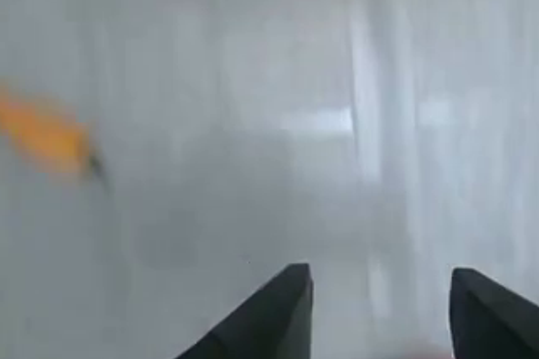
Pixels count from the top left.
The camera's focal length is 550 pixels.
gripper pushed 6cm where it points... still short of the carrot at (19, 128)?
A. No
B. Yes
B

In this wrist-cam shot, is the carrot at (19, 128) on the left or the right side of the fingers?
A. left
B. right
A

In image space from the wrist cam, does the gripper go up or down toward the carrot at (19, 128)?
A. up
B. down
A

